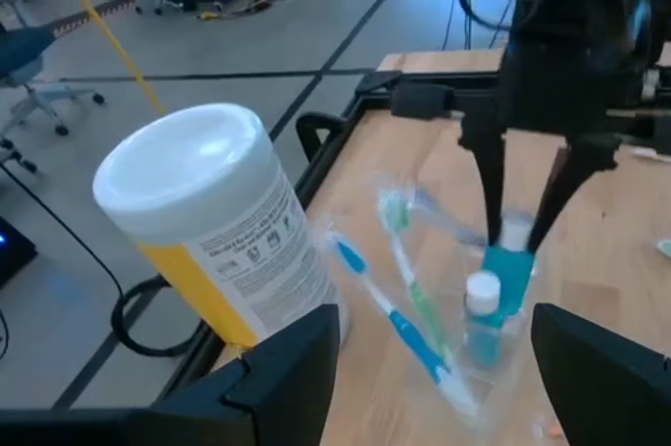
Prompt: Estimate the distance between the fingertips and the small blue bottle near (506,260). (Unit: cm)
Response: My estimate: 19.6 cm.

